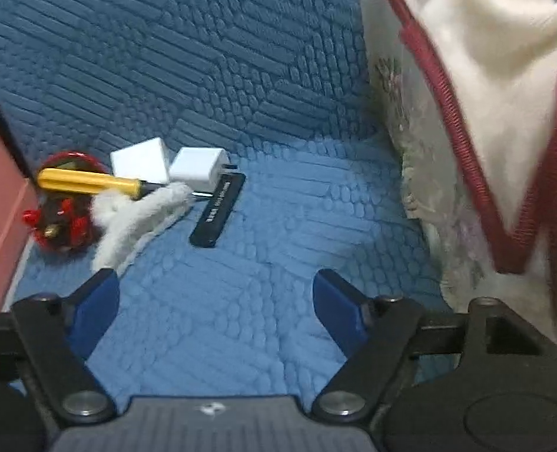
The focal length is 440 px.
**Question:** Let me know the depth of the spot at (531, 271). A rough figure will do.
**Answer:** Its depth is about 17 centimetres.

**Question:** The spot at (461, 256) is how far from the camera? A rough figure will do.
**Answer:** Estimated at 27 centimetres.

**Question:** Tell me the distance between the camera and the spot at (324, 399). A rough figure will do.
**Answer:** I'd estimate 6 centimetres.

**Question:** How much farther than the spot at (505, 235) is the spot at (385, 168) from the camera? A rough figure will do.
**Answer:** Close to 22 centimetres.

